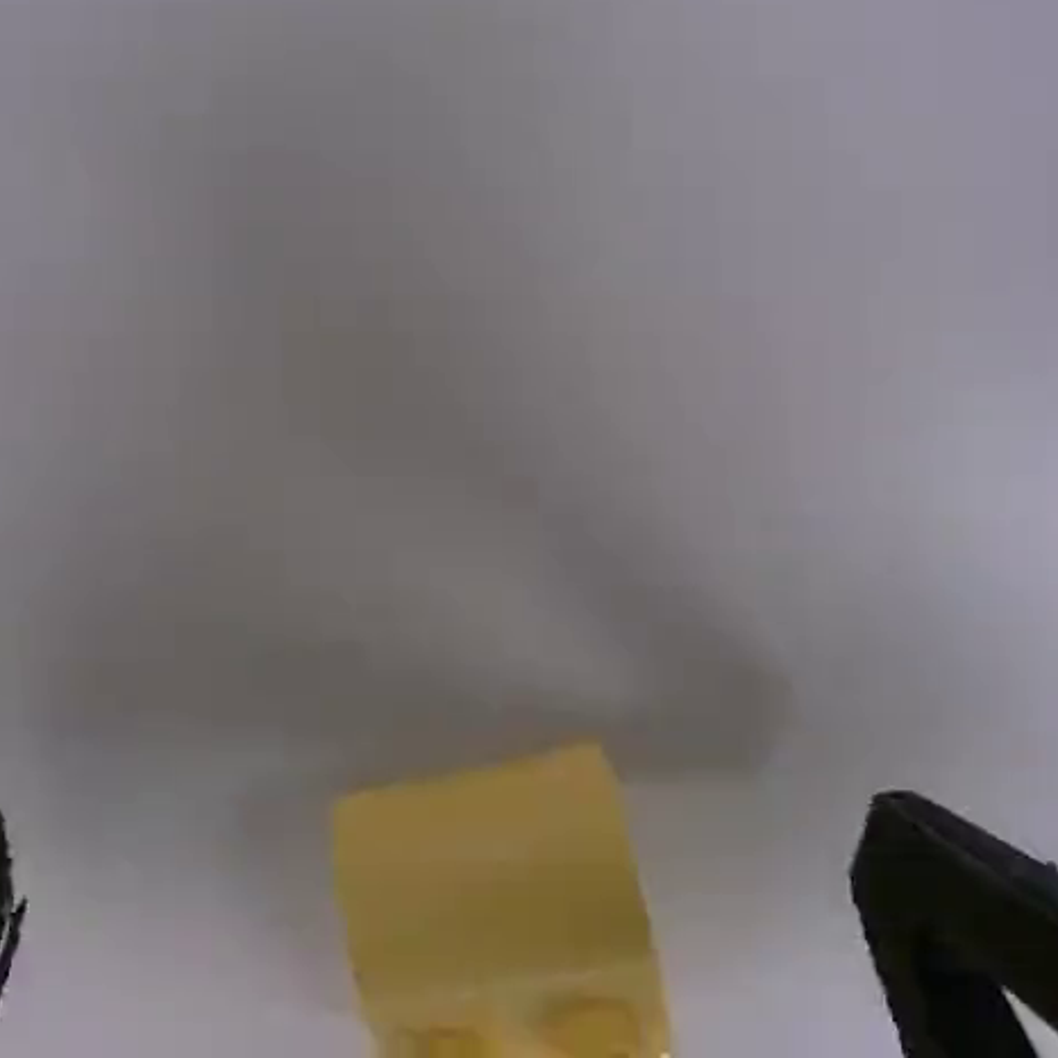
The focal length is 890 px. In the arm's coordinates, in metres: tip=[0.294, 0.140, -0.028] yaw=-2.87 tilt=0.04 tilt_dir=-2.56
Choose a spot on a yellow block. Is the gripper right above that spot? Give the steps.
Yellow block: pixel (491, 904)
Where the gripper would land: (436, 816)
Offset right in the picture ≈ 0.006 m
Offset up in the picture ≈ -0.006 m
Picture right, in the arm's axes = (cos(yaw), sin(yaw)) = (cos(-2.87), sin(-2.87)) = (-0.963, -0.268)
Picture up, in the arm's axes = (-sin(yaw), cos(yaw)) = (0.268, -0.963)
Move = offset right × picture right + offset up × picture up = 0.006 × (-0.963, -0.268) + (-0.006) × (0.268, -0.963) = (-0.007, 0.004) m
New position = tip + move = (0.294, 0.140) + (-0.007, 0.004) = (0.287, 0.144) m
Distance to move = √((-0.007)² + 0.004²) = 0.008 m
Lined up (within 0.02 m)? 0.008 < 0.02, so yes
